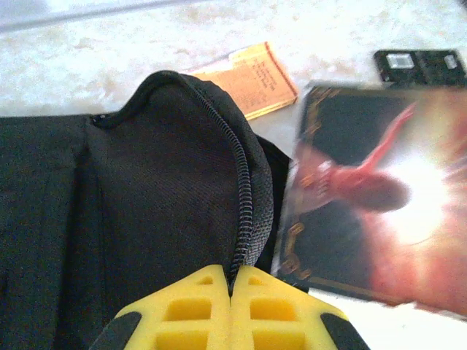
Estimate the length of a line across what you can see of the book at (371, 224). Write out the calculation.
Physical size: about 13.5 cm
Edges: (369, 299), (375, 90)
Apparent size = sqrt((375 - 369)^2 + (299 - 90)^2) = 209 px
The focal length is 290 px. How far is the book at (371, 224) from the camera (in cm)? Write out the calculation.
Depth = focal length * physical size / apparent size = 290 * 13.5 / 209 = 18.7 cm
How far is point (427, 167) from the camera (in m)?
0.174
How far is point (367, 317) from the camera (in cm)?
33.1
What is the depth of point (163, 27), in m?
0.495
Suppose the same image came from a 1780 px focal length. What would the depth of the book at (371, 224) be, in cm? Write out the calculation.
Depth = focal length * physical size / apparent size = 1780 * 13.5 / 209 = 115.0 cm
